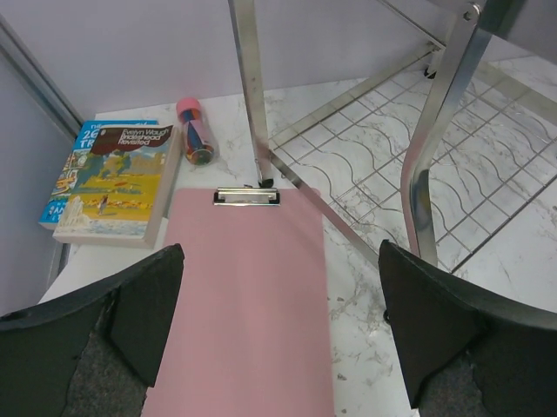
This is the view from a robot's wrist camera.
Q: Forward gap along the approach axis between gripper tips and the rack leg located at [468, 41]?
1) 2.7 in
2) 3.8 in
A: 1)
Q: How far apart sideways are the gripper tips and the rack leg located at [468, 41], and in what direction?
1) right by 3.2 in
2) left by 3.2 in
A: 1)
